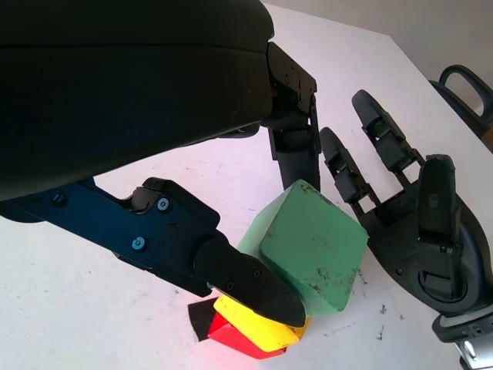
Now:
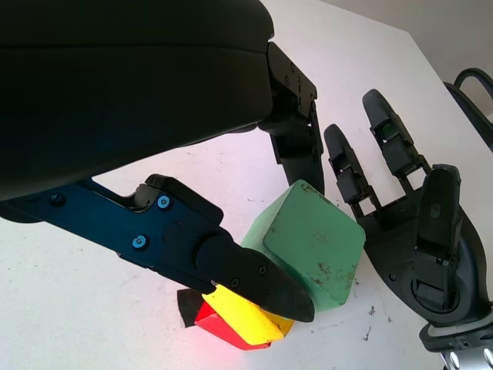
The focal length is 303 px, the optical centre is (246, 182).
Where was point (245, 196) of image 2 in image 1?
[246, 205]
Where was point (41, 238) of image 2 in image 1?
[49, 263]
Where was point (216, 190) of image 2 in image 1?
[217, 202]
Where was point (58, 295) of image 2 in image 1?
[70, 319]
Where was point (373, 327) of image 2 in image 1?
[386, 326]
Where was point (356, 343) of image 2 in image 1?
[370, 343]
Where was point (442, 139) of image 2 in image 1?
[434, 135]
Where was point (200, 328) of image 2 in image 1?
[214, 341]
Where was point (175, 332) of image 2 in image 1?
[189, 347]
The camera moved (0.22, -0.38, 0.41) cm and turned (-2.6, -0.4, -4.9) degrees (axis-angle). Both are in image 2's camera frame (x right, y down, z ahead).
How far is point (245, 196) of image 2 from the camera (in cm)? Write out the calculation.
In image 1: (246, 205)
Lens distortion: small
With the camera's turn undone = (246, 205) rotated by (2.6, 0.4, 4.9) degrees = (247, 191)
Parallax in y = 191 - 196 = -5 px, too small to triangulate
Depth ≈ 29.8 cm
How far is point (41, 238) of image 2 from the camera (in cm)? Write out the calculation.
In image 1: (49, 263)
Lens distortion: small
With the camera's turn undone = (49, 263) rotated by (2.6, 0.4, 4.9) degrees = (48, 231)
Parallax in x = 48 - 41 = 7 px, too small to triangulate
Depth ≈ 21.3 cm
